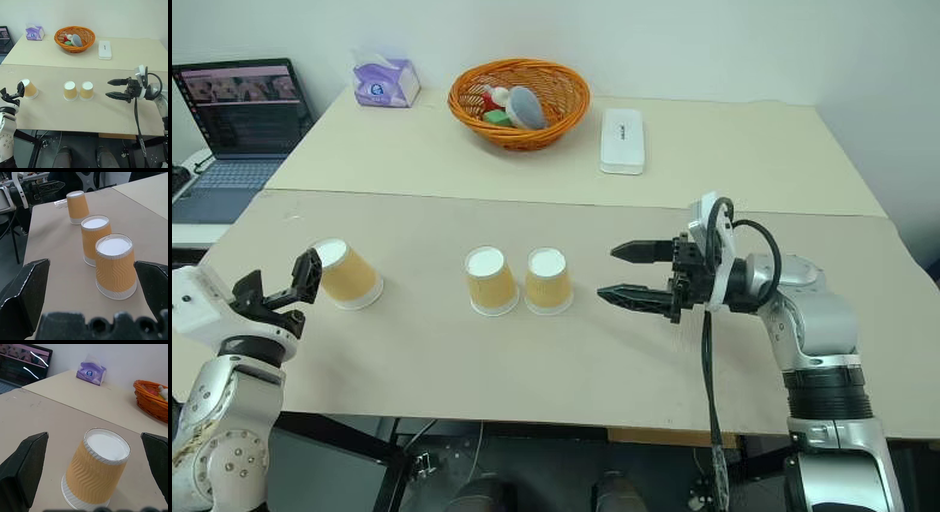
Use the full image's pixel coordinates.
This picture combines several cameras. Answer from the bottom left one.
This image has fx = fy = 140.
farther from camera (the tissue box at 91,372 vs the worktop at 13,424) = tissue box
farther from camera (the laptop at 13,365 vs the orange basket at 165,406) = laptop
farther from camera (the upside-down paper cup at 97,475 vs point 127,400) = point 127,400
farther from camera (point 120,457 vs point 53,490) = point 53,490
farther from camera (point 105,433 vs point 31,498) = point 105,433
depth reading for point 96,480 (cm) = 15.4
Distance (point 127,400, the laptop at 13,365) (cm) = 63.6
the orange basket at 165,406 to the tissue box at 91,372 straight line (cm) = 34.6
